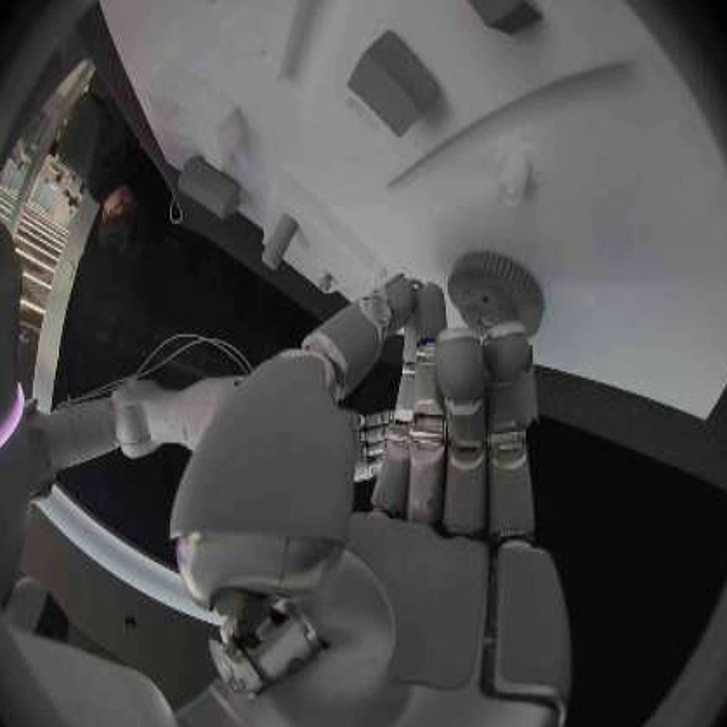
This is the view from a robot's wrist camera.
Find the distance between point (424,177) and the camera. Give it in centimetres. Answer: Around 9.4 centimetres.
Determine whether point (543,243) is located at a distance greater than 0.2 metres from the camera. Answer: no
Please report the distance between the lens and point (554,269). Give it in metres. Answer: About 0.086 metres.
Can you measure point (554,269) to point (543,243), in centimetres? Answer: Looks like 1.4 centimetres.
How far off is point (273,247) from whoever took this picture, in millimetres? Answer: It's roughly 169 millimetres from the lens.
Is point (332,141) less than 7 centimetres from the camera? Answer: no
